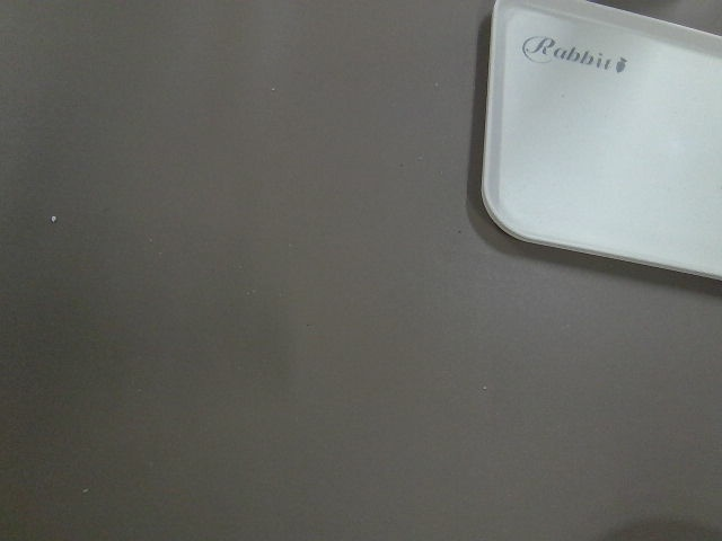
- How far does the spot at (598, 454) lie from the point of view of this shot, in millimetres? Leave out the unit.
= 305
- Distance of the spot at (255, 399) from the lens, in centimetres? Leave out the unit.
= 28.4
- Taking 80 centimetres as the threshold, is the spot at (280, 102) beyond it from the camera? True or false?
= false
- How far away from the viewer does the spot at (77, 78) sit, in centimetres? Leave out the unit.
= 33.4
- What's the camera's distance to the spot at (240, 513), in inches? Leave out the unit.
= 10.4
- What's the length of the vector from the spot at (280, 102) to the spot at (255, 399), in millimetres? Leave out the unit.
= 196
